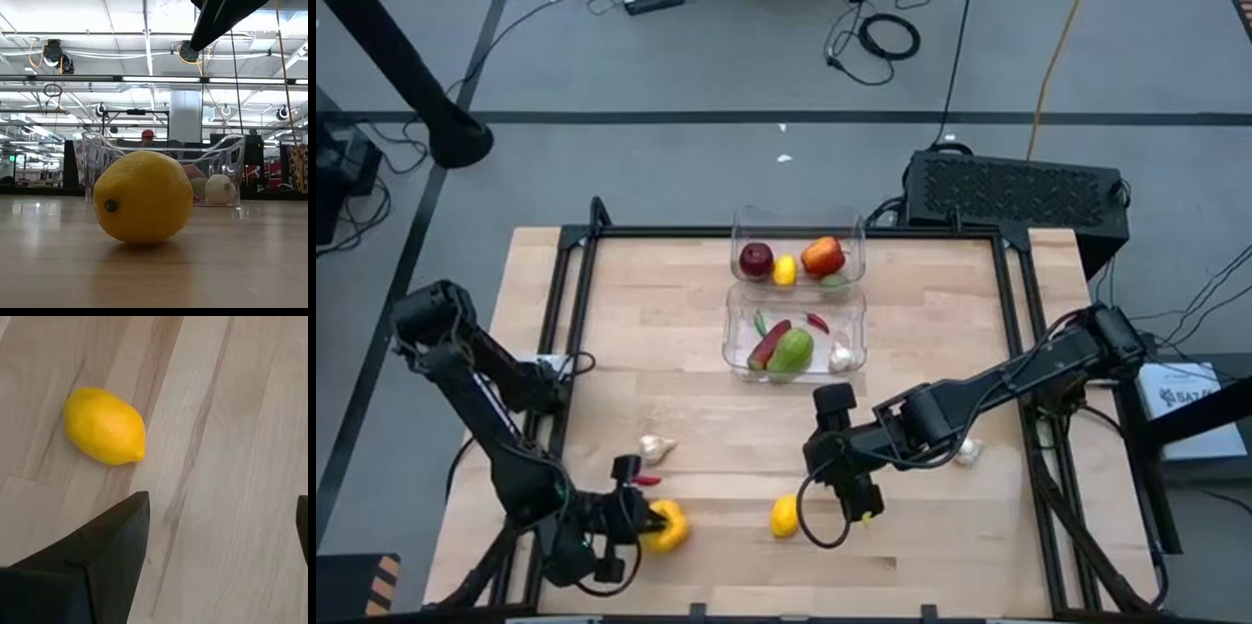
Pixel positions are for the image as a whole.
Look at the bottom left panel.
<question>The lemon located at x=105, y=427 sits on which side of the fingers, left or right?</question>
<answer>left</answer>
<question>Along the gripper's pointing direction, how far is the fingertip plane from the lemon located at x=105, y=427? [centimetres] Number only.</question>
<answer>11.6</answer>
